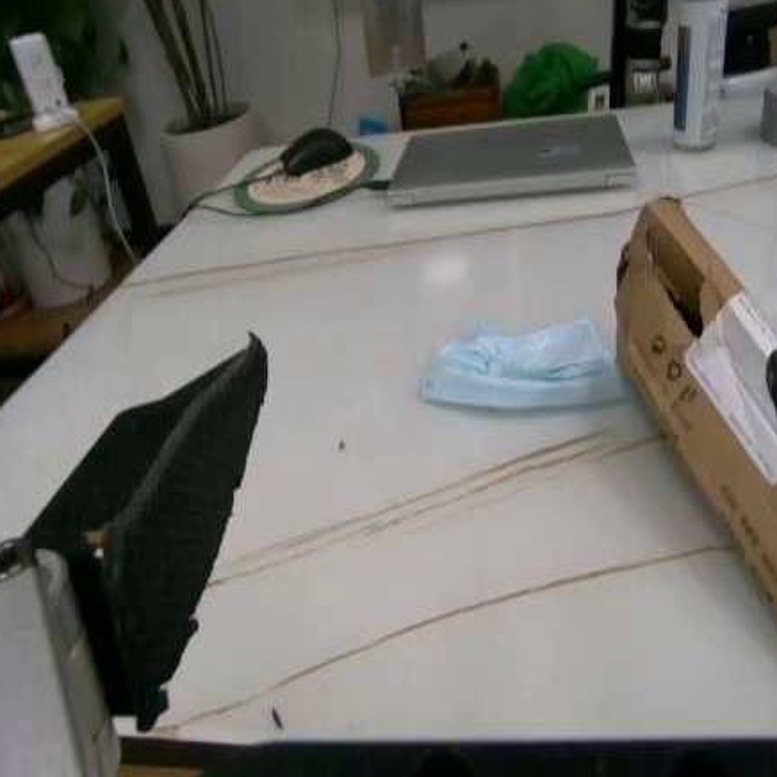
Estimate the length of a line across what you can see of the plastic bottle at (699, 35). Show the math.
Real size ≈ 5.3 cm
Edge pixels: (677, 34), (723, 37)
Size in the image = sqrt((723 - 677)^2 + (37 - 34)^2) = 46 px
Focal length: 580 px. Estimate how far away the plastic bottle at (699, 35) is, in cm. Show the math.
Distance = focal length * real size / size in the image = 580 * 5.3 / 46 = 66.8 cm
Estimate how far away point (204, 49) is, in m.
2.483
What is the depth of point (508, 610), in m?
0.322
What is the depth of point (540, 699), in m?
0.286
